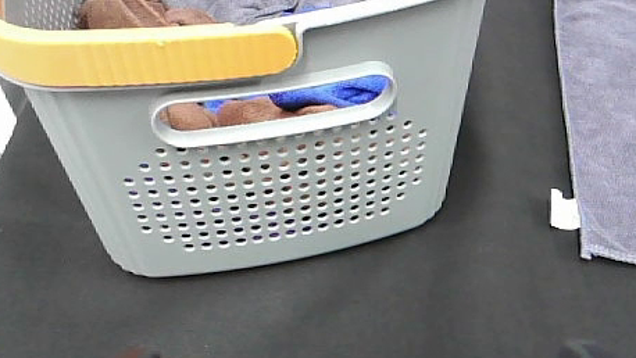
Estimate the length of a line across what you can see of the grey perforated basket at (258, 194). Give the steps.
Physical size ≈ 22.5 cm
Edges: (28, 93), (465, 93)
Size in the image = 465 - 28 = 437 px
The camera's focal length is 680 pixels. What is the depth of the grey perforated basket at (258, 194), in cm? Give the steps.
Distance from the camera = focal length × physical size / size in the image = 680 × 22.5 / 437 = 35.0 cm
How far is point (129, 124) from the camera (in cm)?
33.2
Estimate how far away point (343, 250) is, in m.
0.46
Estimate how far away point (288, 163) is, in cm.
37.4
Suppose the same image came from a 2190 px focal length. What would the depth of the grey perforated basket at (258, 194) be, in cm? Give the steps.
Distance from the camera = focal length × physical size / size in the image = 2190 × 22.5 / 437 = 112.8 cm
